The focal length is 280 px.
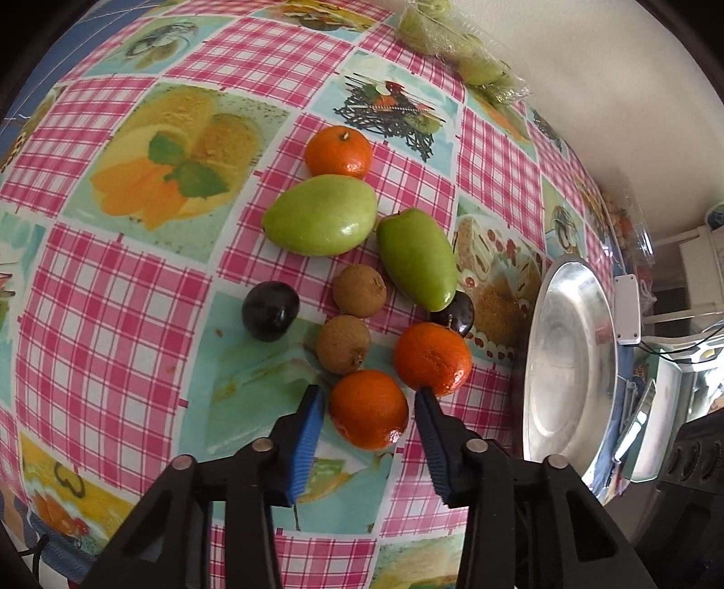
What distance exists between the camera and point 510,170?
226 millimetres

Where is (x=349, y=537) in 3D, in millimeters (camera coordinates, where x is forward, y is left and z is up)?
(126, 11, -128)

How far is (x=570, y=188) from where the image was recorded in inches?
11.49

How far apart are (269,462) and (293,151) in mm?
158

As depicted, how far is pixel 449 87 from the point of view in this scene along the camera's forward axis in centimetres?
20.6

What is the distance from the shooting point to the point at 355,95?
0.16 m

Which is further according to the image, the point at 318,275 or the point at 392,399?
the point at 318,275

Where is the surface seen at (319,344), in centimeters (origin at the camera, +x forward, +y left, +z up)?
(12.0, 2.1, -1.1)

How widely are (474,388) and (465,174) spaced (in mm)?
168

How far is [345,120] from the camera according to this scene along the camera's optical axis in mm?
156

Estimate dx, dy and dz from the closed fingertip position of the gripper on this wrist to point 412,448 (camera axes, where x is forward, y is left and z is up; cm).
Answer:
(2.0, -2.7, -4.2)

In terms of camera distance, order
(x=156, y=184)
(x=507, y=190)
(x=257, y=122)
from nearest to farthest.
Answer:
(x=156, y=184)
(x=257, y=122)
(x=507, y=190)

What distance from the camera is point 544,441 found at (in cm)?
20.9

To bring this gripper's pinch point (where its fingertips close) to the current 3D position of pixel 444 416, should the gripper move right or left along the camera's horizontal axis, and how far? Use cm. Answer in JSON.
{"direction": "right", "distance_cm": 2.9}

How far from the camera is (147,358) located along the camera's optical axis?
10.0 centimetres

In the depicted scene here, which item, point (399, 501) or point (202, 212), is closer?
point (202, 212)

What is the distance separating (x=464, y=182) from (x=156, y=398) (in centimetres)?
24.7

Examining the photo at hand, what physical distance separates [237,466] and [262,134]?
0.17 meters

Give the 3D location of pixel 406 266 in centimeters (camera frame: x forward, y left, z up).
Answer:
(13.3, -1.9, 2.6)

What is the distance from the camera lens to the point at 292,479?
6.7 centimetres

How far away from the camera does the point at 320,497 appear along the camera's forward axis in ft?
0.41

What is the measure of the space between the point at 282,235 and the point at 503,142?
269 millimetres

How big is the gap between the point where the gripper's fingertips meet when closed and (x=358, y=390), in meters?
0.02

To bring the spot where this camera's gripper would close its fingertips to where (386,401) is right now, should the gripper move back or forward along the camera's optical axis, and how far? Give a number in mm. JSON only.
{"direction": "back", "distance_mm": 19}

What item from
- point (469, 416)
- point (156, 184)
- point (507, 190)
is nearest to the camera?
point (156, 184)

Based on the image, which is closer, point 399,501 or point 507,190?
point 399,501

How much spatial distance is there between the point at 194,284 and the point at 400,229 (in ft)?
0.34
